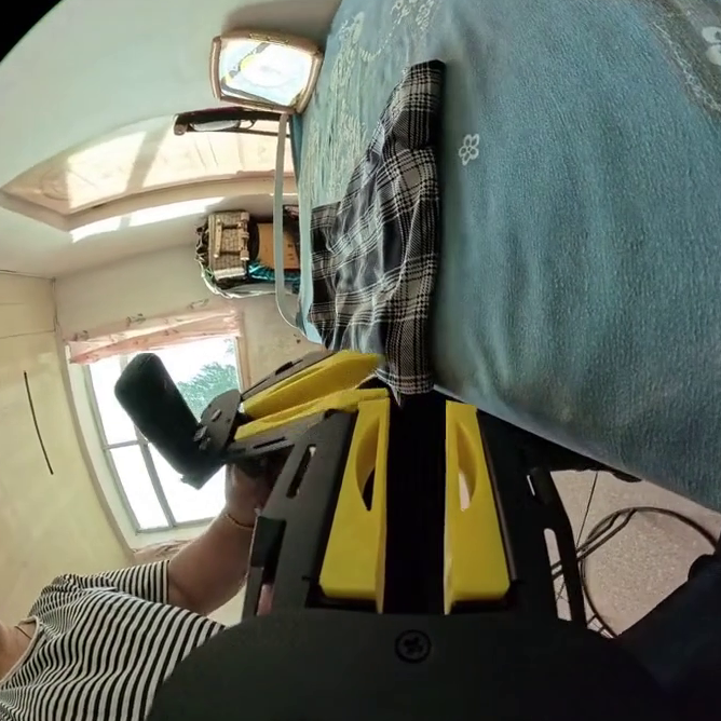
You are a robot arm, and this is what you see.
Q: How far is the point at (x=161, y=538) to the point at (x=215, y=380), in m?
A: about 2.63 metres
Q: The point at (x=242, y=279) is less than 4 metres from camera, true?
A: yes
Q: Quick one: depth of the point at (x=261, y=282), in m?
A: about 2.90 metres
